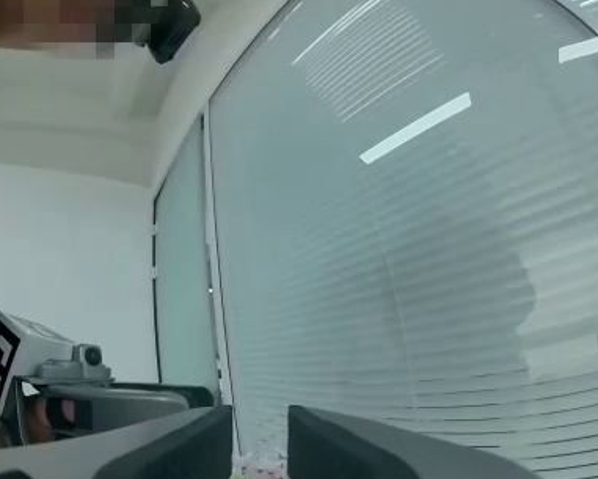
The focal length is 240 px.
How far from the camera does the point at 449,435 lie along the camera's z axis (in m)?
0.279

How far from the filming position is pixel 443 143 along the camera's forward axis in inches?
15.29

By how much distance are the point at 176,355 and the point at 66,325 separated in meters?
0.760

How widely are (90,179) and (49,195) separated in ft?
1.065

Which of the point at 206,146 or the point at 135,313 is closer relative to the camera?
the point at 206,146

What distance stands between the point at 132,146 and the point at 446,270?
2.477 metres

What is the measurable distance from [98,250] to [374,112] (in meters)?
1.681

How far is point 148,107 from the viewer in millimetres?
1984

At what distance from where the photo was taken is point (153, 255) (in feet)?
4.934

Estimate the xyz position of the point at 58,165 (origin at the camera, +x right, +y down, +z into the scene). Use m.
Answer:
(-1.885, -0.715, 1.361)

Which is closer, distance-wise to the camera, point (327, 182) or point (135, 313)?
point (327, 182)

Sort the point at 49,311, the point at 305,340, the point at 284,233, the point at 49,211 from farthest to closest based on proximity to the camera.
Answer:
the point at 49,211 > the point at 49,311 > the point at 284,233 > the point at 305,340

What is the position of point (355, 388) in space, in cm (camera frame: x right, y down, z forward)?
(12.0, 28.4, 40.7)

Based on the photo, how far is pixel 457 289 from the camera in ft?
1.109

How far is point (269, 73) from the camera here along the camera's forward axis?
797 millimetres

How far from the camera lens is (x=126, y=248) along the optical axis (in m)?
1.389

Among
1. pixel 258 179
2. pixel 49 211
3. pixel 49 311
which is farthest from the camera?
pixel 49 211

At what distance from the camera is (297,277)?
561 mm

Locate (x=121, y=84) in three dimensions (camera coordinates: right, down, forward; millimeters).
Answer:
(-1506, -1502, 1672)

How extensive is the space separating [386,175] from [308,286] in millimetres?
283

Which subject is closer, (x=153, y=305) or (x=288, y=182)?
(x=288, y=182)

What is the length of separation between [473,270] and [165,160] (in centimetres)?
177.3

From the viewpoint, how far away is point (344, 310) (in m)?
0.464
